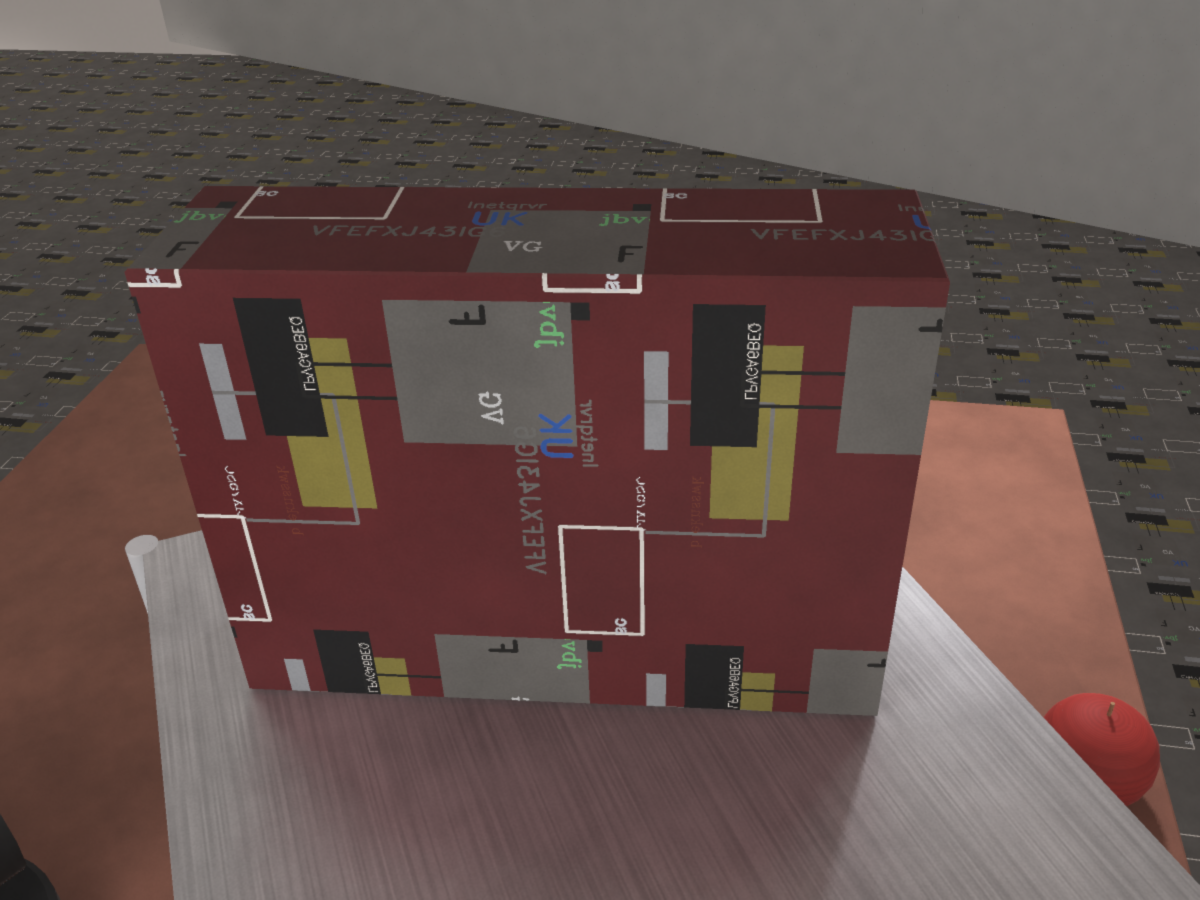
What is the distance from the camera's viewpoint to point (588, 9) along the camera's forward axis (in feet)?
12.40

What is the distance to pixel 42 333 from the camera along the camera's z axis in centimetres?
287.7

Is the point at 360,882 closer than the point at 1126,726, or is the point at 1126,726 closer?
the point at 360,882

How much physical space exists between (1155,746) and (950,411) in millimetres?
450

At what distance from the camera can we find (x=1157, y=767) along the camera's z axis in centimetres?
68.3

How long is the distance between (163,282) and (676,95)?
3.63 meters

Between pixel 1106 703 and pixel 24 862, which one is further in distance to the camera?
pixel 1106 703

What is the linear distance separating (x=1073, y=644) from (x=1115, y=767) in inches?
6.54

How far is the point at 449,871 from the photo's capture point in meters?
0.36

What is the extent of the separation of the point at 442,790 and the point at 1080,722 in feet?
1.51

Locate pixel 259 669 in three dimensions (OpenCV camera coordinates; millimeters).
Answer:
(-126, 81, 418)

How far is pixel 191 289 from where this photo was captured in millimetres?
326

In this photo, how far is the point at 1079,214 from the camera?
322.4 cm

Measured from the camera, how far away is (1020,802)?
37.4 centimetres

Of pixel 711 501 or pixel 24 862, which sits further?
pixel 24 862

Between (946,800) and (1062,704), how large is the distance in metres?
0.38

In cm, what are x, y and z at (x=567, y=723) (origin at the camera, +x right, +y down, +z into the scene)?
(-1.2, 9.9, 40.7)

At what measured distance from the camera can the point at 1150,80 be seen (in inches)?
116.19

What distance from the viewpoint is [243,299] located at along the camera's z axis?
1.070 ft

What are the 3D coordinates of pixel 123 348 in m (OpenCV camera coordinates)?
(-1.181, -0.252, 2.802)

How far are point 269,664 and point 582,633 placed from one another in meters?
0.12

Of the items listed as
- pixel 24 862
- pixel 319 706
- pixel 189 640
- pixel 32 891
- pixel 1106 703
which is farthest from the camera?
pixel 1106 703

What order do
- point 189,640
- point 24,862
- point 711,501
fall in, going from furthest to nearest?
point 24,862
point 189,640
point 711,501
